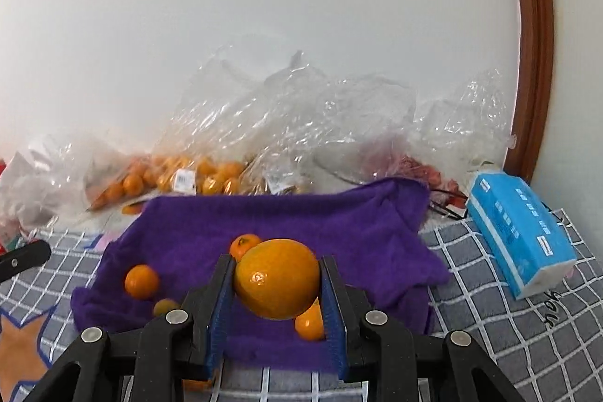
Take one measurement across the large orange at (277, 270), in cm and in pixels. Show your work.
True size ≈ 3.2 cm
Opposite edges: (277, 238), (277, 320)
Size in pixels = 320 − 238 = 82 px
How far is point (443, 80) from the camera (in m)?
0.415
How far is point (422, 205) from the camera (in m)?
0.339
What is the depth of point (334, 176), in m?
0.404
